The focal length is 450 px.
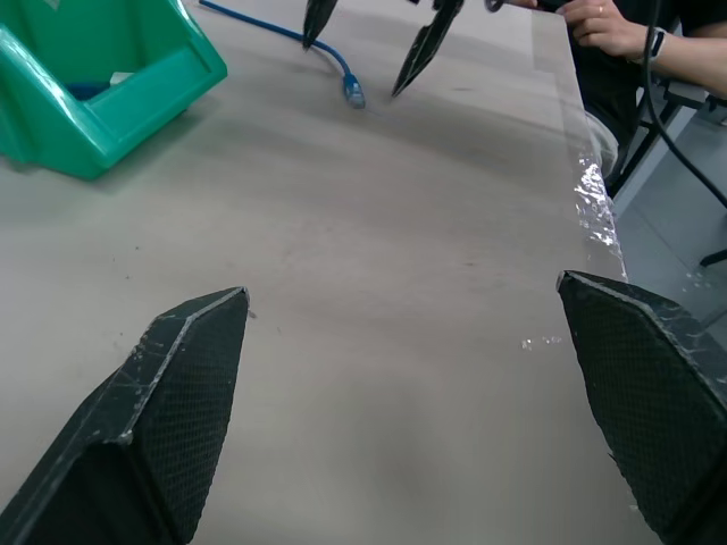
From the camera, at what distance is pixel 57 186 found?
221 mm

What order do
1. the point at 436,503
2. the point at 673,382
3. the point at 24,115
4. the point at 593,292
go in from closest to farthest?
the point at 673,382 → the point at 593,292 → the point at 436,503 → the point at 24,115

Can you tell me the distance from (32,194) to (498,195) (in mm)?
244

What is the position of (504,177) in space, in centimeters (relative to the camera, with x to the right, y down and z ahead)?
(8.9, -6.0, 28.0)

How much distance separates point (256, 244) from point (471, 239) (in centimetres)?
10.7

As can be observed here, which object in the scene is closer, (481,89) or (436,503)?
(436,503)

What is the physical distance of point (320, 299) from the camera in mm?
188

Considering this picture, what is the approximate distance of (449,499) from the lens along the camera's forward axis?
12.9 centimetres

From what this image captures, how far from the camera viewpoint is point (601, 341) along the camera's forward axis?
0.08 metres

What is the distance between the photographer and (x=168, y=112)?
0.25 meters

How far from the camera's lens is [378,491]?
13.0cm

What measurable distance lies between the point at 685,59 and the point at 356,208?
0.93m

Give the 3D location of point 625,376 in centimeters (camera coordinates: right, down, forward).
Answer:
(4.5, 1.7, 7.5)

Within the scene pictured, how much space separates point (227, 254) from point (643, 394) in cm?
17.0

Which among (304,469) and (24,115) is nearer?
(304,469)

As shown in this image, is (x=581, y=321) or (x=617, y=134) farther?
(x=617, y=134)

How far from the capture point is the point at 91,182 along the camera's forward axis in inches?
8.91

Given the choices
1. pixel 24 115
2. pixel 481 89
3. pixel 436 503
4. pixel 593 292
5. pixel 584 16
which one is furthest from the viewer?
pixel 584 16

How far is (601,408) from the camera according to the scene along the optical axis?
0.274 ft

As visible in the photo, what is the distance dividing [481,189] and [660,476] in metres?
0.22

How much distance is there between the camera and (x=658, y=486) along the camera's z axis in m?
0.07

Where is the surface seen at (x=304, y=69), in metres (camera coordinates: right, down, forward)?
(-0.045, -0.159, 0.346)

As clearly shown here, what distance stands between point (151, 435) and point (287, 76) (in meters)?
0.33
